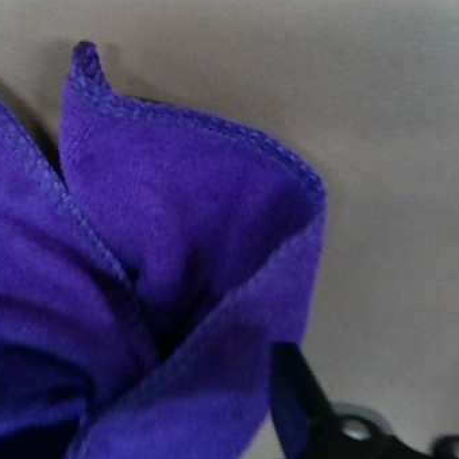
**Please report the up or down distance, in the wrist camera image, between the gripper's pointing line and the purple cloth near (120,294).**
Roughly 2.4 cm up.

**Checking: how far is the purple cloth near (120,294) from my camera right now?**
It's 14.9 cm away.

